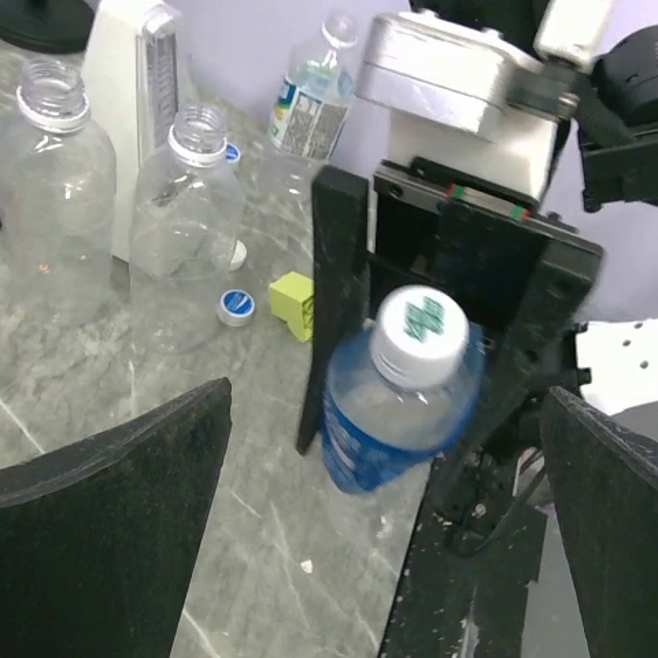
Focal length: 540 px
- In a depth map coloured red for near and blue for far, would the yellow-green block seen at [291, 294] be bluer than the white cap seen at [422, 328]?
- Yes.
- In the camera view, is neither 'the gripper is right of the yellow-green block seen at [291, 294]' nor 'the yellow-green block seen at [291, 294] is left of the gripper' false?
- Yes.
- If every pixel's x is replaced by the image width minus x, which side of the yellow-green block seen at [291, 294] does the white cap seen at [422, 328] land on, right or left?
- Left.
